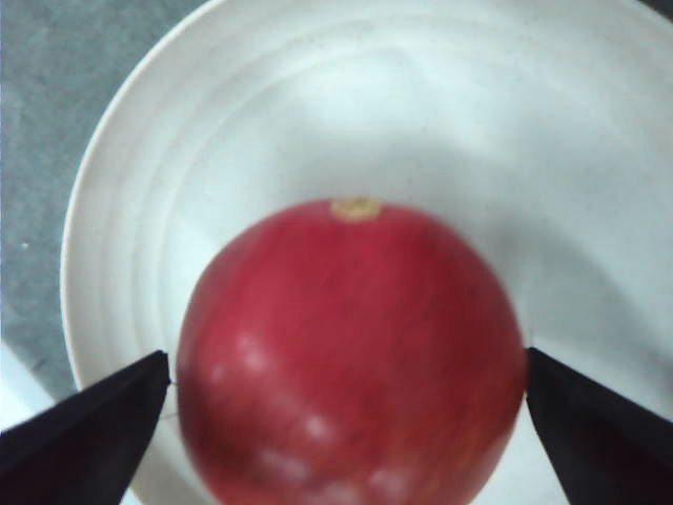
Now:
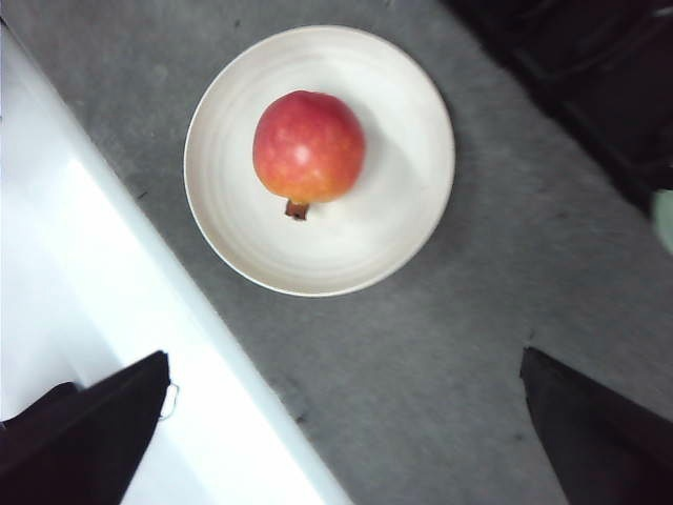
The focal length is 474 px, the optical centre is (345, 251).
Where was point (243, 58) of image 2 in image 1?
[150, 72]
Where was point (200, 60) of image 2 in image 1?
[79, 62]
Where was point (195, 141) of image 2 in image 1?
[83, 298]
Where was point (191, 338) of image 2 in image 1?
out of view
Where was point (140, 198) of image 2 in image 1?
[37, 370]
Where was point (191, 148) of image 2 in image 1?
[80, 316]
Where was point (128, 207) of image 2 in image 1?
[22, 387]
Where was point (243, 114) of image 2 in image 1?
[189, 209]
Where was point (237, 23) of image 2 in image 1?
out of view
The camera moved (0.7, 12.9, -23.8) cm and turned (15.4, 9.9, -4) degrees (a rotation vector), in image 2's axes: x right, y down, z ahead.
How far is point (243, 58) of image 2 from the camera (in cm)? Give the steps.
Same point in image 1: (150, 72)
Lens distortion: small
Without the rotation = (150, 72) rotated by (-15.4, -9.9, 4) degrees = (73, 182)
Disparity in x = 73 - 243 = -170 px
Pixels from centre = 73 - 345 = -272 px
Depth = (focal length × move right - pixels from centre × move ahead) / disparity = (474 × 0.7 - (-272) × (-23.8)) / (-170) = (331.8 - 6473.6) / (-170) = -6141.8 / (-170) = 36.1 cm
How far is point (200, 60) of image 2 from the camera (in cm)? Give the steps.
Same point in image 1: (79, 62)
Lens distortion: small
Without the rotation = (79, 62) rotated by (-15.4, -9.9, 4) degrees = (-4, 164)
Disparity in x = -4 - 200 = -204 px
Pixels from centre = -4 - 345 = -349 px
Depth = (focal length × move right - pixels from centre × move ahead) / disparity = (474 × 0.7 - (-349) × (-23.8)) / (-204) = (331.8 - 8306.2) / (-204) = -7974.4 / (-204) = 39.1 cm
